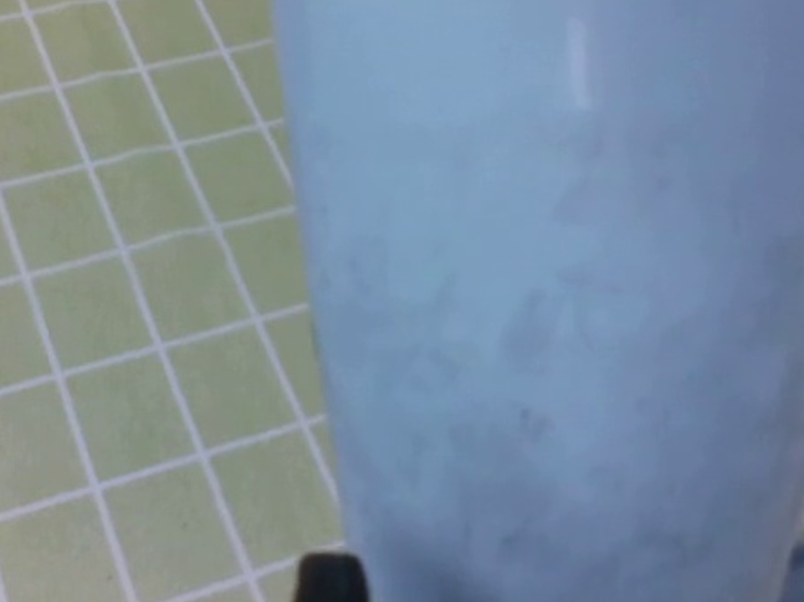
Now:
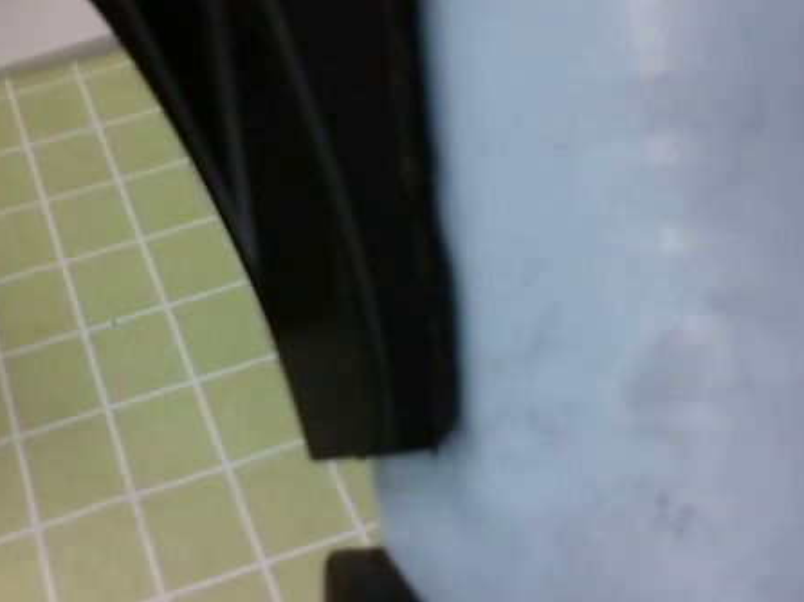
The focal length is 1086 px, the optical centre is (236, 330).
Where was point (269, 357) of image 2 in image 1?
[77, 168]
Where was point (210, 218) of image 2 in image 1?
[19, 14]
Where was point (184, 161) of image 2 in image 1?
out of view
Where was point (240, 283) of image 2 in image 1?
[50, 88]
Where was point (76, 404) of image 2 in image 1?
out of view
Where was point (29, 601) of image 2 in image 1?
out of view
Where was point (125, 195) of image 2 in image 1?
out of view
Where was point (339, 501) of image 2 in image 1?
[140, 318]
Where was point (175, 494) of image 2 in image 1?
out of view
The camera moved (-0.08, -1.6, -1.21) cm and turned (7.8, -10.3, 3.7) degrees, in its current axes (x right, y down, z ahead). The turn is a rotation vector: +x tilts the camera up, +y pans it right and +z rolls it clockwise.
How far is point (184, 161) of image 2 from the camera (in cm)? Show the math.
In image 1: out of view, so can't triangulate
Depth ≈ 58.3 cm
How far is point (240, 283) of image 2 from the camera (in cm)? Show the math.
In image 1: (50, 88)
Lens distortion: small
Without the rotation = (50, 88) rotated by (-7.8, 10.3, -3.7) degrees = (239, 248)
Disparity in y = 248 − 283 = -35 px
Pixels from centre = 248 − 330 = -82 px
Depth = (focal length × move down − pixels from centre × move ahead) / disparity = (1086 × (-1.6) − (-82) × (-1.21)) / (-35) = (-1737.6 − 99.22) / (-35) = -1836.82 / (-35) = 52.5 cm
